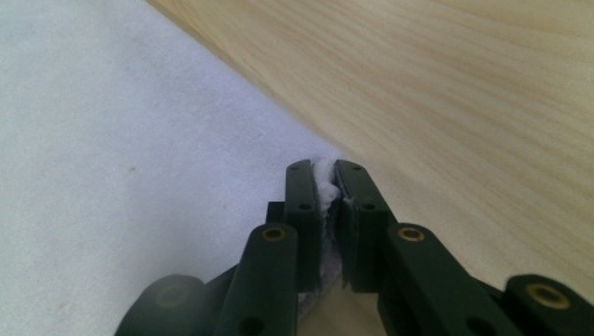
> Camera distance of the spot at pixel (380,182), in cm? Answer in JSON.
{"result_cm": 12.3}
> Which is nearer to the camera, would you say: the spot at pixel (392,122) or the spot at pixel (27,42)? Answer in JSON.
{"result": "spot at pixel (392,122)"}
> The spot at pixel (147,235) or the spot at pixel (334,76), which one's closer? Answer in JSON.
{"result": "spot at pixel (147,235)"}
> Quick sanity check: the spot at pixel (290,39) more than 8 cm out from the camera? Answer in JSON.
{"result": true}
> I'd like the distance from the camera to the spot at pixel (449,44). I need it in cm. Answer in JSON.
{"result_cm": 14.0}
